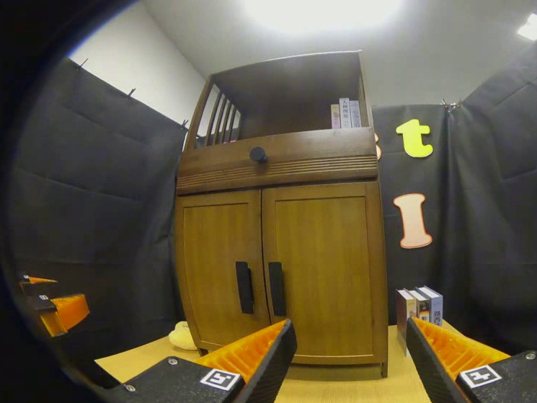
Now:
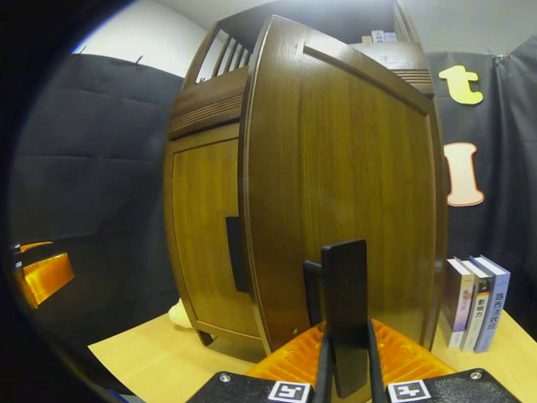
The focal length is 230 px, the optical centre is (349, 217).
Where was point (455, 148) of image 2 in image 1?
[407, 198]
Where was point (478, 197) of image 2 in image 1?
[427, 239]
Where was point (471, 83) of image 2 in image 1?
[423, 137]
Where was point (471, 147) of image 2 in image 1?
[420, 197]
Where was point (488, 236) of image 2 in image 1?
[439, 270]
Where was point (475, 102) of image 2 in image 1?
[425, 155]
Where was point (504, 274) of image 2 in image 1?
[438, 296]
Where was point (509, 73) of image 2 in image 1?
[458, 123]
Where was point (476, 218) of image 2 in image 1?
[427, 256]
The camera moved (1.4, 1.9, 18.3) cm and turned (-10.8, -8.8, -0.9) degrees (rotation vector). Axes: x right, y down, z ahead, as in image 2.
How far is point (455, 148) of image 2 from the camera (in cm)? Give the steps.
In image 1: (407, 198)
Lens distortion: too large to triangulate
Depth by eye ≈ 90.0 cm
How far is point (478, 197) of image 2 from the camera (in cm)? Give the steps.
In image 1: (427, 239)
Lens distortion: too large to triangulate
Depth by eye ≈ 89.8 cm
